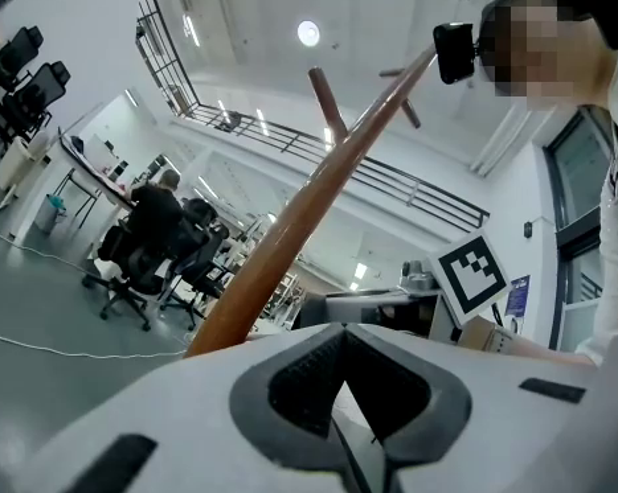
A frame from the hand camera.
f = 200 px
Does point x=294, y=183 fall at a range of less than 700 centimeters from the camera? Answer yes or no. yes
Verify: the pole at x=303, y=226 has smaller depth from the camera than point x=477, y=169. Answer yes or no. yes
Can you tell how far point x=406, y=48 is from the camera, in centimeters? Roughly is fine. 269 centimeters
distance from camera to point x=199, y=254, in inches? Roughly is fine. 94 inches
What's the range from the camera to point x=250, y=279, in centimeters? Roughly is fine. 15 centimeters
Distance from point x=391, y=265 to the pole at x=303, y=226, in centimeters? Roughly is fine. 463 centimeters
